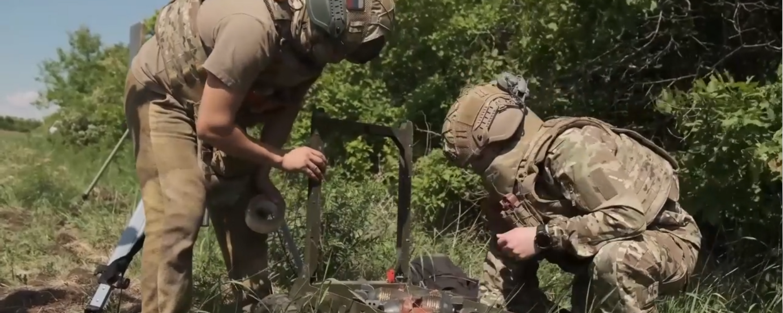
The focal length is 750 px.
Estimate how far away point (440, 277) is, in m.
3.258
